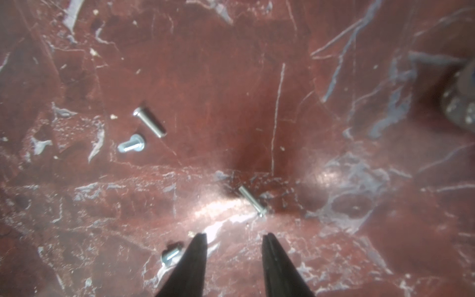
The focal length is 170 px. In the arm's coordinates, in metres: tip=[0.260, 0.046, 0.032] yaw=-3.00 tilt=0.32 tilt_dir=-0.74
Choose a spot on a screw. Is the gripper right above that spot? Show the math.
Screw: pixel (139, 112)
Where the gripper would land: (241, 215)
Gap right in the picture ≈ -0.067 m
Gap up in the picture ≈ 0.066 m
Picture right, in the arm's axes = (cos(yaw), sin(yaw)) = (cos(-3.00), sin(-3.00)) = (-0.990, -0.141)
Picture up, in the arm's axes = (-sin(yaw), cos(yaw)) = (0.141, -0.990)
Move = gap right · picture right + gap up · picture up = -0.067 · (-0.990, -0.141) + 0.066 · (0.141, -0.990) = (0.076, -0.056) m
New position = tip + move = (0.260, 0.046) + (0.076, -0.056) = (0.336, -0.010) m
Length of the move = √(0.076² + (-0.056)²) = 0.094 m
Lined up (within 0.02 m)? 0.094 ≥ 0.02, so no
